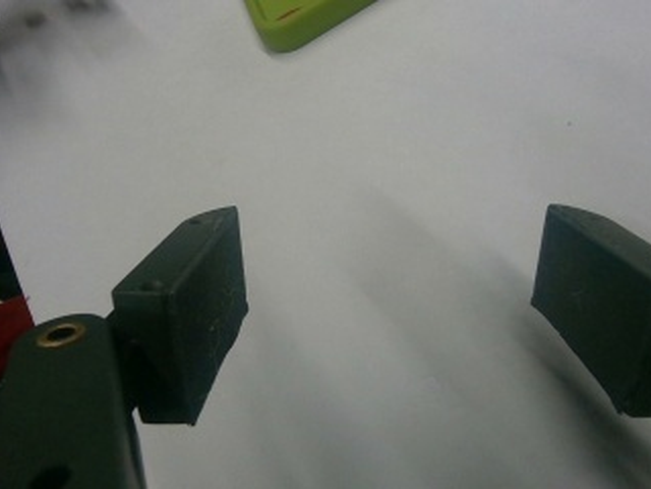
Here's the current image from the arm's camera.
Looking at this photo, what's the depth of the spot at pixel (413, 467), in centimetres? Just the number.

11.0

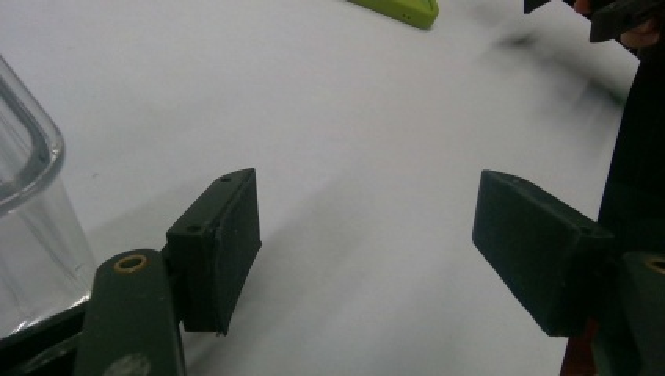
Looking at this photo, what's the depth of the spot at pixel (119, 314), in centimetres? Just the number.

5.3

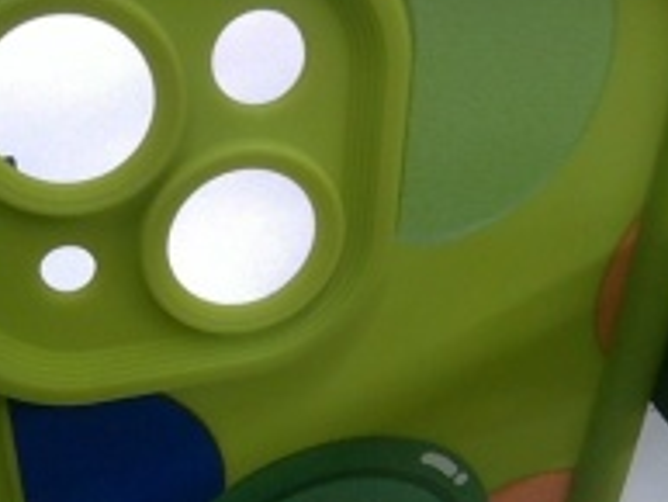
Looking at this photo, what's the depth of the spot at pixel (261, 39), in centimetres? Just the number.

31.8

